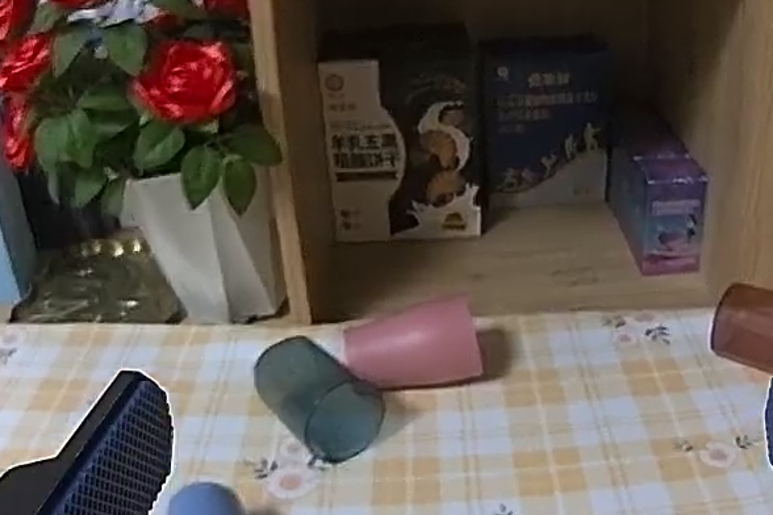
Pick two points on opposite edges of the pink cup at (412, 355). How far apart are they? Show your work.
True span ~ 6.5 cm
Edge pixels: (403, 309), (419, 386)
Span in pixels = sqrt((419 - 403)**2 + (386 - 309)**2) = 79 px
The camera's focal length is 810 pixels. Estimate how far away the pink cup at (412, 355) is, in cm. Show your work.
Depth = focal length * true span / span in pixels = 810 * 6.5 / 79 = 66.6 cm
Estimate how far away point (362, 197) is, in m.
0.942
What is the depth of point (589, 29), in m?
1.018
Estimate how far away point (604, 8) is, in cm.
101.0
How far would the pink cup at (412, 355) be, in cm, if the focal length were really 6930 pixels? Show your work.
Depth = focal length * true span / span in pixels = 6930 * 6.5 / 79 = 570.2 cm
